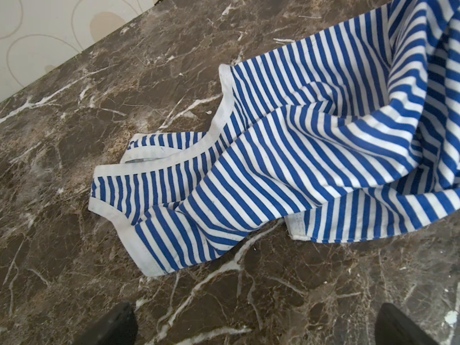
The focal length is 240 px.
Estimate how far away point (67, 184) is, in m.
0.276
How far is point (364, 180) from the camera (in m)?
0.160
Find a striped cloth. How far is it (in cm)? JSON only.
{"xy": [343, 143], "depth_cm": 16.1}
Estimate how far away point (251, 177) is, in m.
0.191
